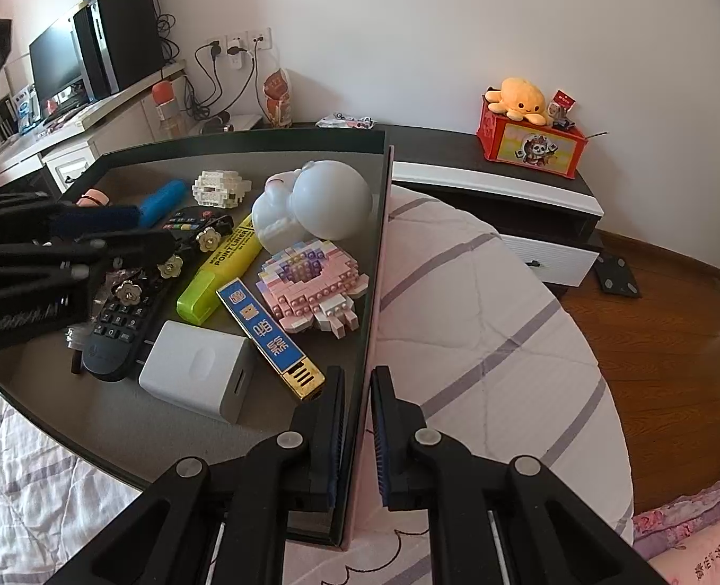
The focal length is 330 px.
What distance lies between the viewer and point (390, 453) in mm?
73

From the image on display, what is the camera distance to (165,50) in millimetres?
796

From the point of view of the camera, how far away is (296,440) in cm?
7.5

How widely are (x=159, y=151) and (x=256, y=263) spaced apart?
0.16 metres

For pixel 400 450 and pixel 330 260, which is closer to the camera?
pixel 400 450

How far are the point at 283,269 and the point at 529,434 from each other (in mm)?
150

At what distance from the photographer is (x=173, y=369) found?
131 mm

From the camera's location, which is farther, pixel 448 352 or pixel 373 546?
pixel 448 352

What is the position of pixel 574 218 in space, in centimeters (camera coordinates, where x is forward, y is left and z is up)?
(85.8, -68.2, 23.7)

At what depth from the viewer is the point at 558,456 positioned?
0.12 metres

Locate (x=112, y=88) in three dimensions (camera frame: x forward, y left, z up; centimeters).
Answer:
(65.4, 78.0, 65.0)

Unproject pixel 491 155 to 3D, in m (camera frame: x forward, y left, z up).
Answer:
(0.887, -0.407, 0.421)

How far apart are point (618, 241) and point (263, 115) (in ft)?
5.59

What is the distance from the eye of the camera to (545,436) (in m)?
0.13

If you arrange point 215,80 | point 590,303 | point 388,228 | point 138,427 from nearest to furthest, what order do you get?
point 138,427 → point 388,228 → point 215,80 → point 590,303

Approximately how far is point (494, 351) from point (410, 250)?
84 millimetres

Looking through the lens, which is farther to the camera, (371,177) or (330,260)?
(371,177)

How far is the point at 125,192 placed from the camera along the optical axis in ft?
0.84

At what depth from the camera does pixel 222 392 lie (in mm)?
126

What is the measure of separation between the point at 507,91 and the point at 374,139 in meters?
0.84

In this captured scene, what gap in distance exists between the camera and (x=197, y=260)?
0.629ft

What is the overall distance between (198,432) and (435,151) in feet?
3.21

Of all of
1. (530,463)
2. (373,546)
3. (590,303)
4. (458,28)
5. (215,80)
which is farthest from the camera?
(590,303)
